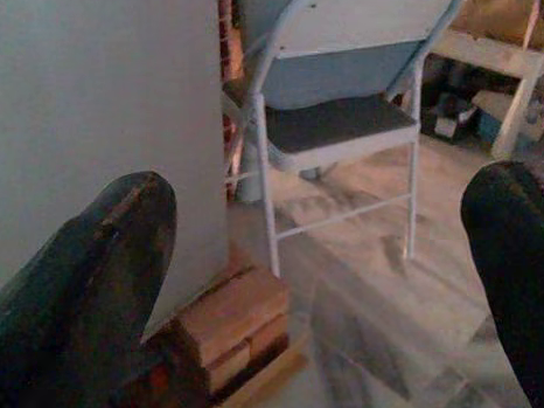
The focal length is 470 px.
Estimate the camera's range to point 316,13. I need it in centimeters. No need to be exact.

76 centimeters

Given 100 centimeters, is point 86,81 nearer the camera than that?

yep

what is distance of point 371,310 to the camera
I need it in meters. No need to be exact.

1.09 meters

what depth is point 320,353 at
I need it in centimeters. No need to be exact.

100 centimeters

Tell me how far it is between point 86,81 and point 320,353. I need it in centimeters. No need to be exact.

73 centimeters

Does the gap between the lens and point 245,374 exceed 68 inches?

nope

